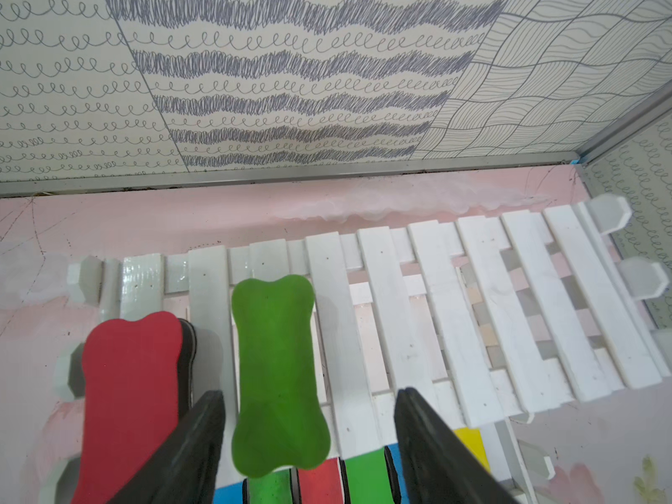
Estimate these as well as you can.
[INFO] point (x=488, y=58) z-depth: 386 mm
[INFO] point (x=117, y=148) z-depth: 397 mm
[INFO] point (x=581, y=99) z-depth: 502 mm
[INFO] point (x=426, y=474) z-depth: 79 mm
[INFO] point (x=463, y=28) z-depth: 340 mm
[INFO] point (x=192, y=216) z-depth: 433 mm
